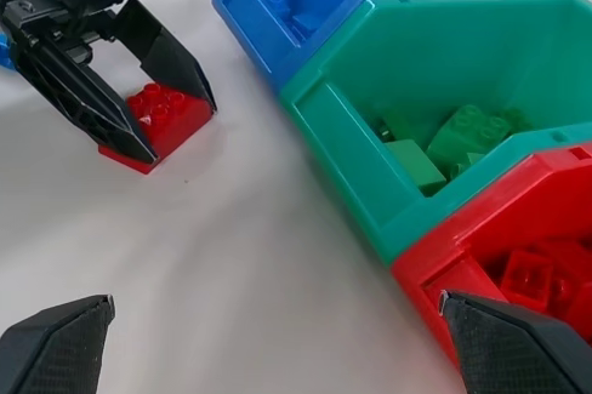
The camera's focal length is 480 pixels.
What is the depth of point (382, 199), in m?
0.20
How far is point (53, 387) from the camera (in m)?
0.07
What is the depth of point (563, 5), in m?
0.26
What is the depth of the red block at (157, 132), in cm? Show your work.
Real size ≈ 3.5 cm
Edges: (128, 98), (174, 151)
Size in the image = sqrt((174 - 128)^2 + (151 - 98)^2) = 70 px
Depth = focal length * real size / size in the image = 480 * 3.5 / 70 = 24.0 cm
